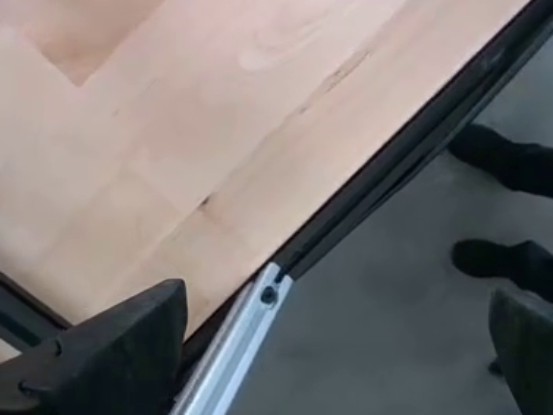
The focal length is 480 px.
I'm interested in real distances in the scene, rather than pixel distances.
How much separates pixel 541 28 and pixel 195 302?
26.6cm

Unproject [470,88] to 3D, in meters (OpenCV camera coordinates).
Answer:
(0.118, -0.072, 0.285)

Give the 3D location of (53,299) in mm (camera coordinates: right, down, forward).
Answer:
(-129, 54, 280)

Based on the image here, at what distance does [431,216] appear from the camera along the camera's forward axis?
1.208 m

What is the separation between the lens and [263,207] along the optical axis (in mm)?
285

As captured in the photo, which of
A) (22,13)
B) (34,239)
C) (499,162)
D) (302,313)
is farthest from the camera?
(302,313)

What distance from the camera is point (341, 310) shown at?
1233 mm

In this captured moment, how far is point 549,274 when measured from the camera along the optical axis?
3.329ft

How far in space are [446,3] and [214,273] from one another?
0.209m

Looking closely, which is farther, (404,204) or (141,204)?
(404,204)

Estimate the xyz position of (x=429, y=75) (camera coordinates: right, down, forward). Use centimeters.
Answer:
(9.1, -7.8, 28.1)

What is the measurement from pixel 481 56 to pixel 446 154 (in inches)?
37.22

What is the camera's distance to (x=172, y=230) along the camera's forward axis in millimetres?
281

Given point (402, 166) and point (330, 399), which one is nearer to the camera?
point (402, 166)

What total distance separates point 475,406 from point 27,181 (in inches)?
57.80

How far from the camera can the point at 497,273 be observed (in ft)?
3.969

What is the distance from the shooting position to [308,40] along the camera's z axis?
0.268 m

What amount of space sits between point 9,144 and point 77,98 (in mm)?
43

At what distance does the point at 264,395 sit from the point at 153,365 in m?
1.263

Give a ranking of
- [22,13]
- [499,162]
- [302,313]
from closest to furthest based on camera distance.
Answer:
[22,13] < [499,162] < [302,313]

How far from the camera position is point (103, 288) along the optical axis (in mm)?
283

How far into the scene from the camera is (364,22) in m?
0.269
